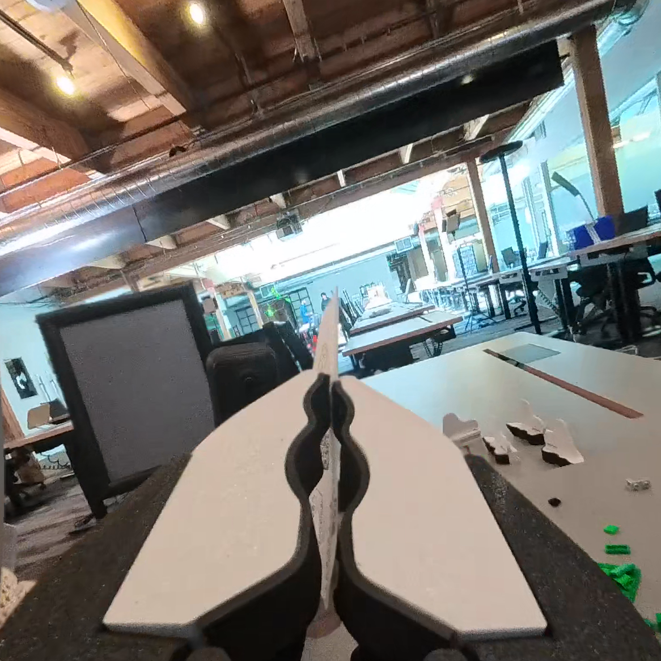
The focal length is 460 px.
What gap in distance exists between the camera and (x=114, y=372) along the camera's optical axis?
744mm

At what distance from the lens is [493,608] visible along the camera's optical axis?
0.06m

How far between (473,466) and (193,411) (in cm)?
73.4

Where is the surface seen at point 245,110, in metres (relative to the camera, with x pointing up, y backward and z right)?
(2.088, -5.051, -0.845)

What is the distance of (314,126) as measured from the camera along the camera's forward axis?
4.82m

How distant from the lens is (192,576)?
6.4 cm

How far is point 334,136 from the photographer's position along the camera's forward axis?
207.64 inches

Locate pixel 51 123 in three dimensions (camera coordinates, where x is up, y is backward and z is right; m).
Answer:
(1.801, -4.620, -2.553)

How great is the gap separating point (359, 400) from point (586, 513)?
0.38m

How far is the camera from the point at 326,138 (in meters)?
5.28

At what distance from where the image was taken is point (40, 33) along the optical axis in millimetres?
3749

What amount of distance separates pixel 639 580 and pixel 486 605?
327 mm

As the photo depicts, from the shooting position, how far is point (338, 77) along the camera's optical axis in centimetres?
476.1

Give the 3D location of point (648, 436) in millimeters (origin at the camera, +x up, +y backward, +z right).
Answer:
(-138, -559, 402)

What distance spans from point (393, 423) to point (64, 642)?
0.07 m

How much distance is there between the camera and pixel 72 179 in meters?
5.24
